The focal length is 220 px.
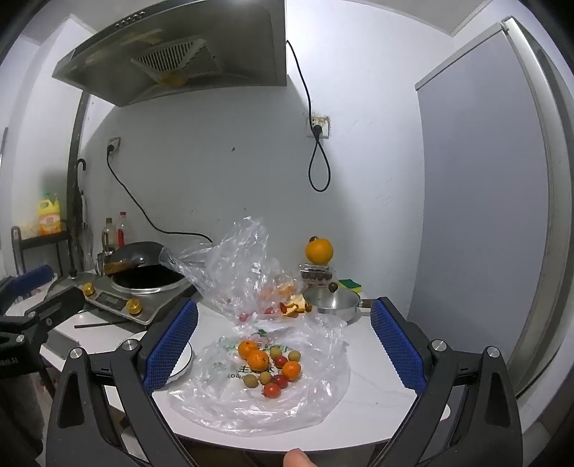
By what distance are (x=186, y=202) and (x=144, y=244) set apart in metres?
0.265

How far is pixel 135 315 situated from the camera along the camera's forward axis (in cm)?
41.5

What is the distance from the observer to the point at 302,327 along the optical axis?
45.5cm

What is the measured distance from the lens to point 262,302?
0.586m

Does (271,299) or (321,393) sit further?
(271,299)

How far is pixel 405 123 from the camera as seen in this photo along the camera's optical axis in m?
0.785

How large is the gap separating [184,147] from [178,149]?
3.1 centimetres

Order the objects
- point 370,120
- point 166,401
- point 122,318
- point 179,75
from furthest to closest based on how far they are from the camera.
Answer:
point 370,120, point 179,75, point 122,318, point 166,401

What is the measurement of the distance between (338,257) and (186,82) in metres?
1.026

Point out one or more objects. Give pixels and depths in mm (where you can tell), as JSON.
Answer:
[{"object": "flattened clear plastic bag", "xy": [262, 410]}, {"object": "empty white plate", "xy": [181, 363]}, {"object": "steel lidded pot", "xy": [332, 302], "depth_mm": 615}, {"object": "crumpled clear bag", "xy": [233, 273]}, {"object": "big orange", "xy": [318, 250], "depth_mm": 738}]

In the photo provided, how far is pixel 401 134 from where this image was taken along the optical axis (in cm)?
79.3

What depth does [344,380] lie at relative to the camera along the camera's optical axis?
33.3 centimetres

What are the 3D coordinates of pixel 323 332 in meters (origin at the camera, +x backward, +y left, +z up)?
(-0.443, -0.085, -0.211)

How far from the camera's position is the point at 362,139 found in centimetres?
80.5

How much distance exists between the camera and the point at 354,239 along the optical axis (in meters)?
0.860

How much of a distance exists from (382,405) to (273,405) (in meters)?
0.193

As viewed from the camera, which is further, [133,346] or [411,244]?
[411,244]

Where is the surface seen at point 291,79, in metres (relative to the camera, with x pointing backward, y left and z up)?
(-0.776, -0.034, 0.661)
